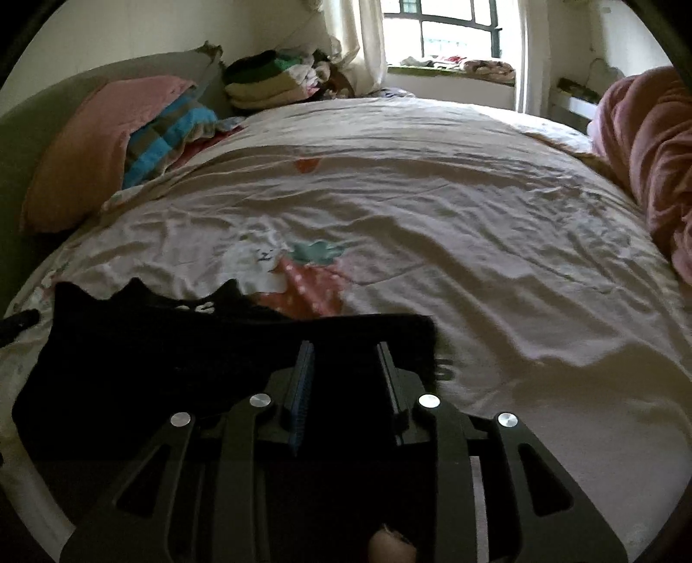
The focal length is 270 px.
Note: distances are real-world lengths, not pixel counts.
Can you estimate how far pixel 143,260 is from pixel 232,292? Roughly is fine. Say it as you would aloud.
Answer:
Seven inches
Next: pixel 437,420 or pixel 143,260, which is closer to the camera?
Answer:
Pixel 437,420
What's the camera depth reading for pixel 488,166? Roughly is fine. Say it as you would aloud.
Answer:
Fourteen inches
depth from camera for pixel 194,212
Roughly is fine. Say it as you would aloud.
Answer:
Fourteen inches
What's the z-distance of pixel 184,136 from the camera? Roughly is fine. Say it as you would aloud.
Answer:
Twenty-two inches
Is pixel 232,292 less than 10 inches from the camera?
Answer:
Yes
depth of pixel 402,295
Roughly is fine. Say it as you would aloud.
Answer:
Eight inches
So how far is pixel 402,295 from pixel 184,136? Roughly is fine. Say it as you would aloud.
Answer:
Thirty inches
